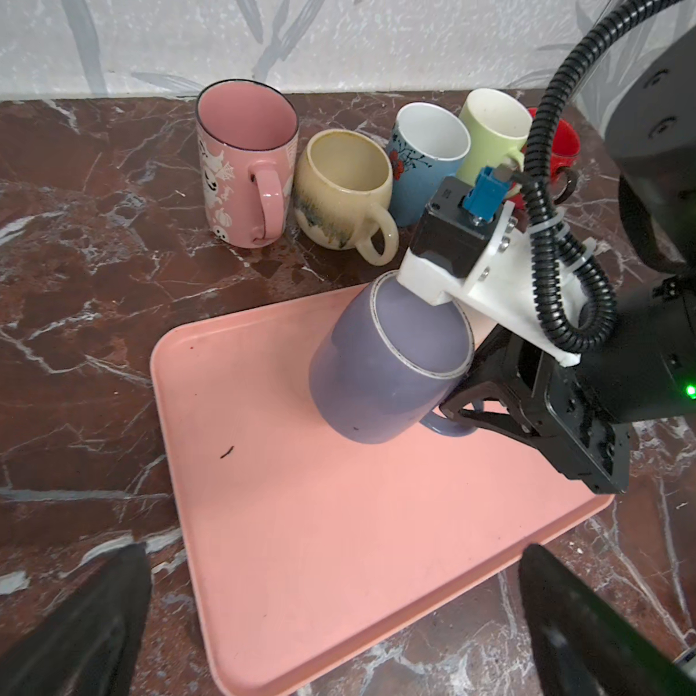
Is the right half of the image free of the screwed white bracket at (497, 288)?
no

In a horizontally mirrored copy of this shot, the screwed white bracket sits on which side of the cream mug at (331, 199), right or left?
left

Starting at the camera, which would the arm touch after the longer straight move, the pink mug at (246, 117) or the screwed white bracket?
the pink mug

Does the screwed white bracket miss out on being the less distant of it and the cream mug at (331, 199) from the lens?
no

